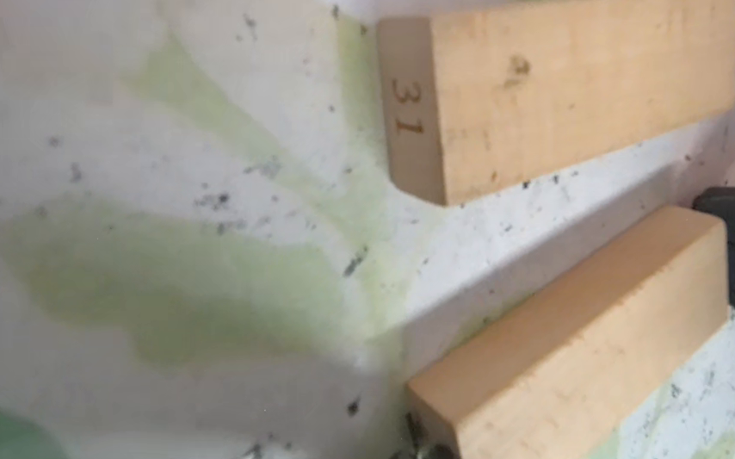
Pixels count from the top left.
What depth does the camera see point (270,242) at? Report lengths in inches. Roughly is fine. 3
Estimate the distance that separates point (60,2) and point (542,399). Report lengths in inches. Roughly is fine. 3
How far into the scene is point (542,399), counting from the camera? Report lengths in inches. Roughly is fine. 4
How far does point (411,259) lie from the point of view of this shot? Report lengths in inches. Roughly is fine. 4
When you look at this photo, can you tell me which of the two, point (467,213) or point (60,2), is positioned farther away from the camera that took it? point (467,213)
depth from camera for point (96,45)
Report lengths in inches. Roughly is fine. 3
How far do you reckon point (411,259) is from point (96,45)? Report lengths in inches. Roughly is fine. 2
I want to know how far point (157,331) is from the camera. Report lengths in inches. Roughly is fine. 3
